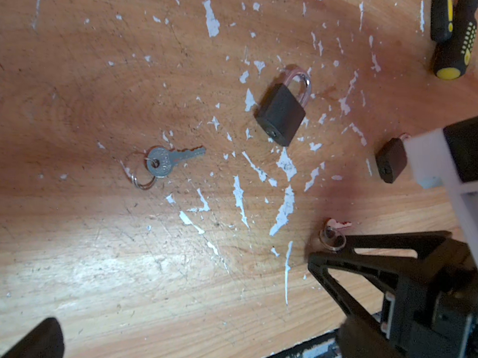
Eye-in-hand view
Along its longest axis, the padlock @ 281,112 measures 5.4 cm.
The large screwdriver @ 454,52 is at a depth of 29.1 cm.
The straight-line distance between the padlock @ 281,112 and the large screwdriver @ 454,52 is 23.6 cm.
